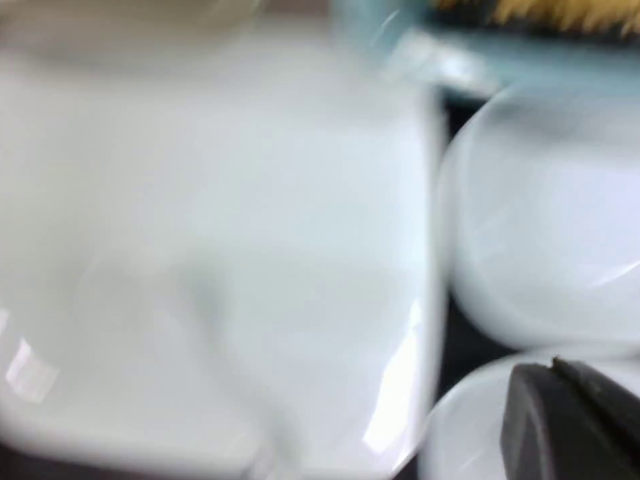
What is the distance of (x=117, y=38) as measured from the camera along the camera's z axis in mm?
295

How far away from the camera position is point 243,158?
0.974 ft

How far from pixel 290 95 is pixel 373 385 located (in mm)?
147

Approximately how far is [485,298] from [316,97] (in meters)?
0.12

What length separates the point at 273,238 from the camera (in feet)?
0.99

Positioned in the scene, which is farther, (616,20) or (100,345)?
(100,345)

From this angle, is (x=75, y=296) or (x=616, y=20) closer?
(x=616, y=20)

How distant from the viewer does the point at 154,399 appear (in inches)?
12.79

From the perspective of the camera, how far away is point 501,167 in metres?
0.28

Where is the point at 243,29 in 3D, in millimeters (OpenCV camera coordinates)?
(-35, -97, 285)

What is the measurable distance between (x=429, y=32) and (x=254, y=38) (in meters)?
0.08

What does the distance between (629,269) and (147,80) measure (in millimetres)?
242

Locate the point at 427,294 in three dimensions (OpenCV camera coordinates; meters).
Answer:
(0.052, 0.026, 0.292)

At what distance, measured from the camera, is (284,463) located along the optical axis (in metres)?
0.32

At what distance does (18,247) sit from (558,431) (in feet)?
0.99

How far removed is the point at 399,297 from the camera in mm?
295

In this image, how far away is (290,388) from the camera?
12.26 inches

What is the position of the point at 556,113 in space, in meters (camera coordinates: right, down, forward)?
(0.105, -0.056, 0.270)

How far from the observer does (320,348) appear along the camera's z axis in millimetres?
306

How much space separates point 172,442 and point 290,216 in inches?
5.49
